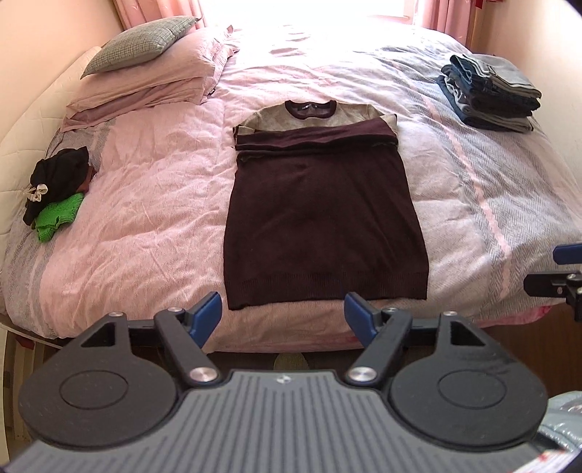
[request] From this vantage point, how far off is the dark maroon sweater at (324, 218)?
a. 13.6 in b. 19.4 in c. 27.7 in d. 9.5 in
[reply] b. 19.4 in
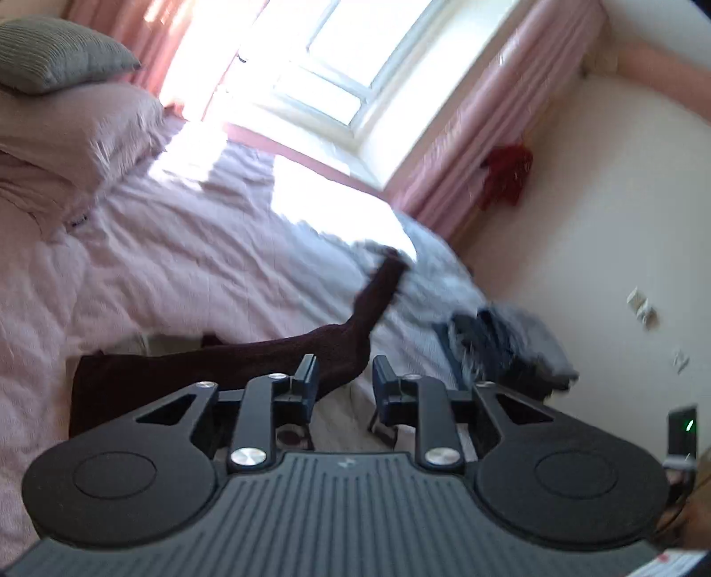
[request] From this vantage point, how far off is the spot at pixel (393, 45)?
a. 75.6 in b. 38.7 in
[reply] a. 75.6 in
